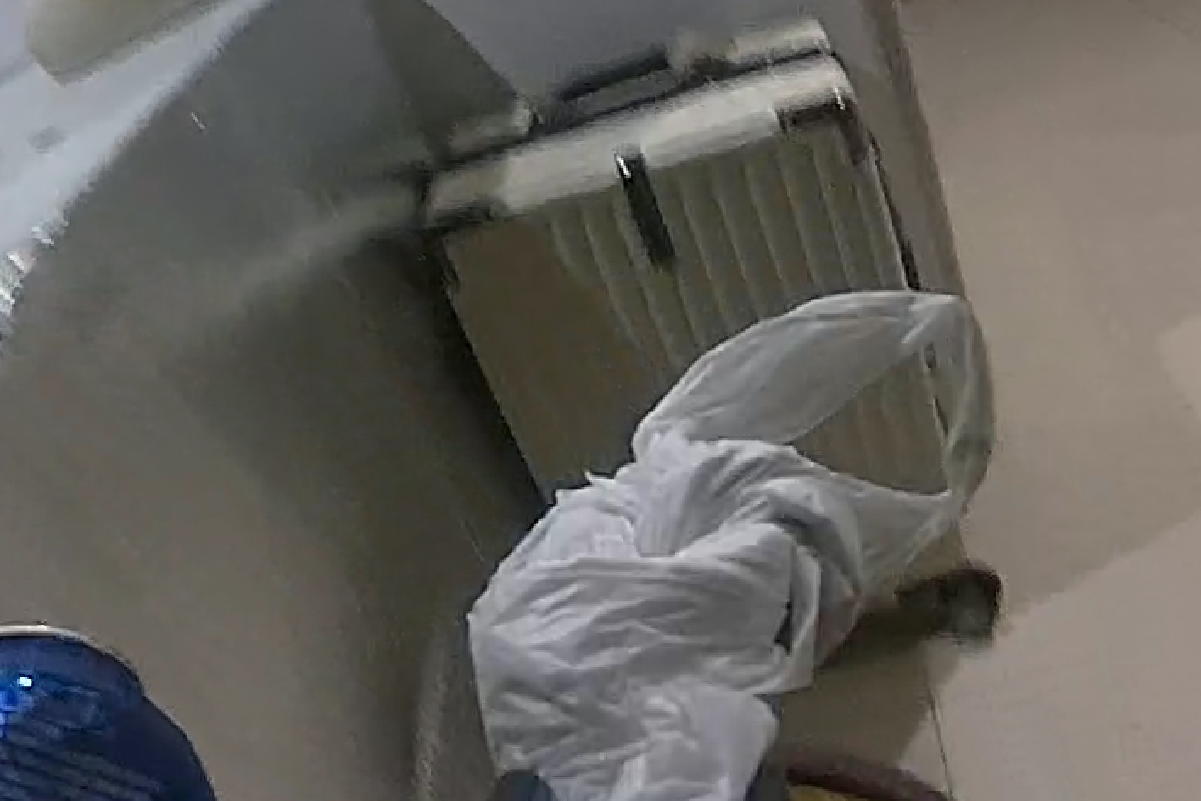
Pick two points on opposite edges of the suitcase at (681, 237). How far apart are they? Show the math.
Real span ≈ 34.2 cm
Edge pixels: (469, 337), (873, 147)
Span in the image = √((873 - 469)² + (337 - 147)²) = 446 px
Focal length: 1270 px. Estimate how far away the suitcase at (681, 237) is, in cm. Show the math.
Distance from the camera = focal length · real span / span in the image = 1270 · 34.2 / 446 = 97.4 cm
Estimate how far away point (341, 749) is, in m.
0.616
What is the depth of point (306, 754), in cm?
58.1
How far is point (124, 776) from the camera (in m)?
0.211
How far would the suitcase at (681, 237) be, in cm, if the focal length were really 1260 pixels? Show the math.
Distance from the camera = focal length · real span / span in the image = 1260 · 34.2 / 446 = 96.6 cm
